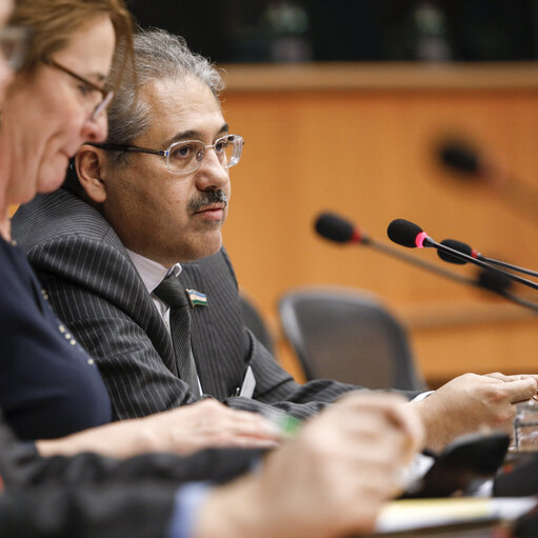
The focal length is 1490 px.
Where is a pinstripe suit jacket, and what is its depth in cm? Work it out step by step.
Pixel: (139, 326)
Opposite edges: (13, 222), (306, 415)
Span in the image = sqrt((306 - 13)**2 + (415 - 222)**2) = 351 px
Physical span ~ 42.9 cm
Depth = focal length * physical span / span in the image = 1490 * 42.9 / 351 = 182.1 cm
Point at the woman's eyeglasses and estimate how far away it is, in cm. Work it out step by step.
Pixel: (87, 85)
Opposite edges: (44, 58), (107, 105)
Span in the image = sqrt((107 - 44)**2 + (105 - 58)**2) = 79 px
Physical span ~ 8.6 cm
Depth = focal length * physical span / span in the image = 1490 * 8.6 / 79 = 162.2 cm
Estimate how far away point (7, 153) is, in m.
1.601
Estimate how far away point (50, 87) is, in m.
1.560
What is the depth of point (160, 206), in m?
1.975
